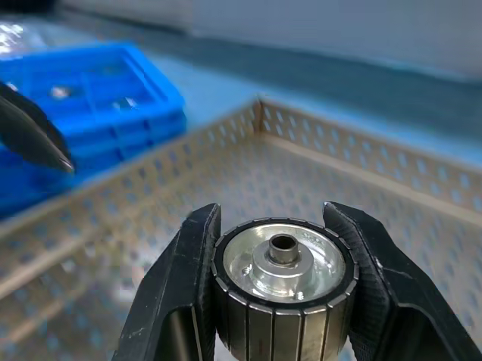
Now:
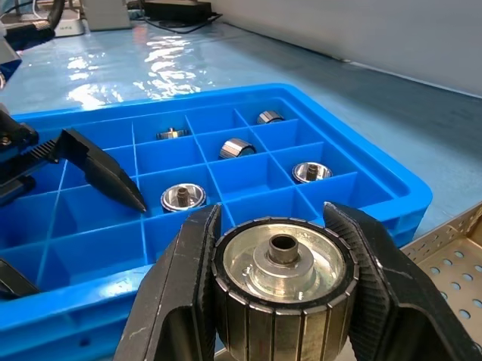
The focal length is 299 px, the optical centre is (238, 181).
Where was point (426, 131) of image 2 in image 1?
[239, 73]
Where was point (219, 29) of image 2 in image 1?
[61, 16]
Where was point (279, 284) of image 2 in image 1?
moved
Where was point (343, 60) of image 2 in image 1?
[183, 30]
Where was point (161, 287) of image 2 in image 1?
on the gripper
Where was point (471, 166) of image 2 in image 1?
[265, 89]
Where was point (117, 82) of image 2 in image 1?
out of view
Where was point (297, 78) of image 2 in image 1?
[139, 49]
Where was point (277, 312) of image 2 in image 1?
on the gripper
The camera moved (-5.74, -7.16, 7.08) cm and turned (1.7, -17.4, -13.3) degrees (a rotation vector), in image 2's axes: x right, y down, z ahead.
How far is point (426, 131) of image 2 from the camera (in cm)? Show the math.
Same point in image 1: (239, 73)
Lens distortion: small
Without the rotation = (239, 73) rotated by (-1.7, 17.4, 13.3) degrees = (357, 91)
Shift in x = 357 - 426 = -69 px
Pixels from centre = 357 - 238 = 119 px
Depth = (focal length * move right - pixels from centre * move ahead) / shift = (299 * (-5.74) - 119 * 7.08) / (-69) = (-1716.26 - 842.52) / (-69) = -2558.78 / (-69) = 37.1 cm
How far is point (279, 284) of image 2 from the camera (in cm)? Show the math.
Same point in image 1: it moved, so can't triangulate
Depth by eye ~ 6.4 cm
